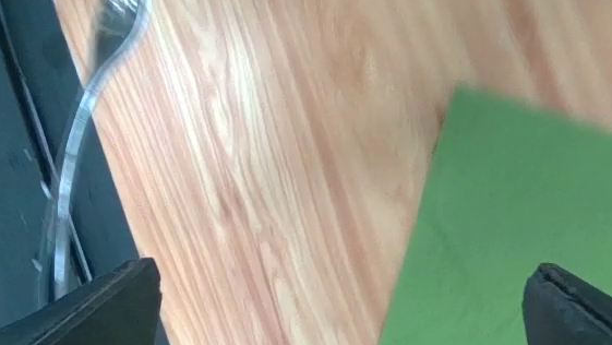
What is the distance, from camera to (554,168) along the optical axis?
41.3 cm

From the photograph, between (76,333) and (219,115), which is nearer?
(76,333)

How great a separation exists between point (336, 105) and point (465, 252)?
11.7 centimetres

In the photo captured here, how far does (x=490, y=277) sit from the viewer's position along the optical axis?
1.350 feet

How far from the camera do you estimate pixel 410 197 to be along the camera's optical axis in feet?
1.38

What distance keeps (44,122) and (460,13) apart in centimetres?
26.4

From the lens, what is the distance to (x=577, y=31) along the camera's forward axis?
41.9 centimetres

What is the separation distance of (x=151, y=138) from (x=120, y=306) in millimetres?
315

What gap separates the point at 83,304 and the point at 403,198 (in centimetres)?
31.6

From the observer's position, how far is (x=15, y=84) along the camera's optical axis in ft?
1.45

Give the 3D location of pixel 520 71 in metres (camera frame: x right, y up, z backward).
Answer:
(0.130, 0.060, -0.420)

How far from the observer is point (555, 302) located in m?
0.12

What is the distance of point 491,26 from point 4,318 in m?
0.34

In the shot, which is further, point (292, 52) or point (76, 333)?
point (292, 52)

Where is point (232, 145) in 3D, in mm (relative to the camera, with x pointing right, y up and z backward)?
(-43, 16, -430)

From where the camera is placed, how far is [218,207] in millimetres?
428

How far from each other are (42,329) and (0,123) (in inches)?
14.43

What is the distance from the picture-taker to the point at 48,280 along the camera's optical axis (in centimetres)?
43.0

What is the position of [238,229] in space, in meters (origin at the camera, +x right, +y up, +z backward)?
(-0.040, -0.035, -0.426)

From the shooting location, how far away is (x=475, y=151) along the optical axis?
416 millimetres
